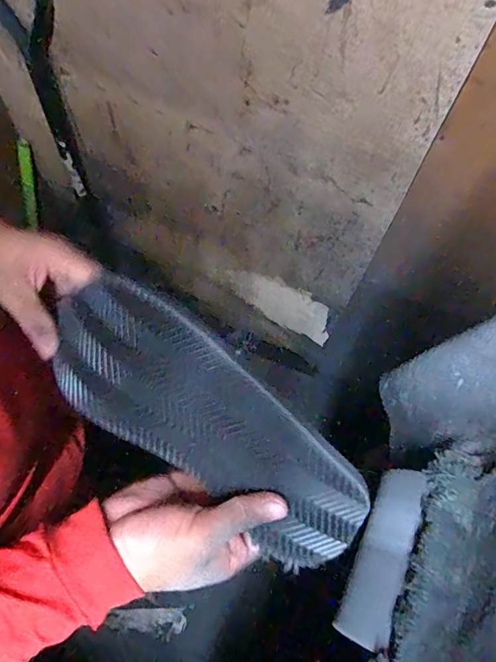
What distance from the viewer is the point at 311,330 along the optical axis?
1.12m

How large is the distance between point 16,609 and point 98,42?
27.83 inches

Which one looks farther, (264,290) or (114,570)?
(264,290)

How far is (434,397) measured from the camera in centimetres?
35.6

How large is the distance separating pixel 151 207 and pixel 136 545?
80.5cm

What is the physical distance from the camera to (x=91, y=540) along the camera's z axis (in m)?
0.28

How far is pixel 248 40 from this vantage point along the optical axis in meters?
0.57

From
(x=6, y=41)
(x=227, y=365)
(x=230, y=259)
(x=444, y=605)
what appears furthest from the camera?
(x=230, y=259)

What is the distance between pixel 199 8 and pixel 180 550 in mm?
604

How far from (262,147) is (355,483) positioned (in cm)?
57.0

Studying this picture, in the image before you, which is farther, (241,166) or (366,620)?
(241,166)

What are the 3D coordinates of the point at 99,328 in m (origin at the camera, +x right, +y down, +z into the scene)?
(-0.110, -0.002, 0.337)

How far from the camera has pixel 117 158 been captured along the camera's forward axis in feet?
2.88

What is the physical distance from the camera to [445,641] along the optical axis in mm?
220

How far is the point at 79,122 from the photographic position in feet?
2.70

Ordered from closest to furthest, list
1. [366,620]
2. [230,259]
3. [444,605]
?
[444,605]
[366,620]
[230,259]

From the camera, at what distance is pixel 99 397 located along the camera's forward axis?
1.112 ft

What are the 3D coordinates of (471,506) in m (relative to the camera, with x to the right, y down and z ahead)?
(0.125, 0.098, 0.255)

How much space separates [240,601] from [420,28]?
104.7cm

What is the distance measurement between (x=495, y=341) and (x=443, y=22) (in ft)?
1.28

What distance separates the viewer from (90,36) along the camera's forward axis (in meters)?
0.66

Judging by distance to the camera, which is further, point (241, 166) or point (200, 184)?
point (200, 184)

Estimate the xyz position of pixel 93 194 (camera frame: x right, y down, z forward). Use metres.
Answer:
(-0.327, -0.291, 0.967)
